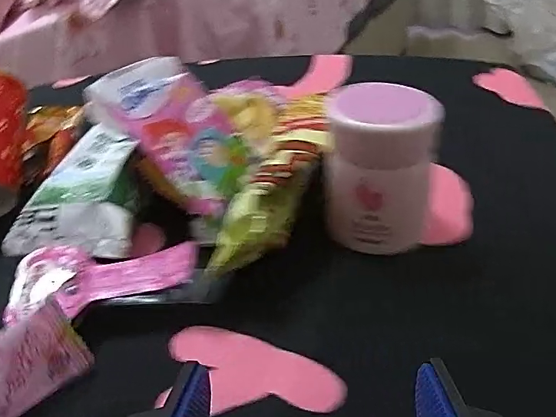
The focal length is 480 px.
1. For the pink jar to end up horizontally centred in the image, which way sideways does it need to move?
left
2. Does the pink jar have a width above 10 centimetres?
no
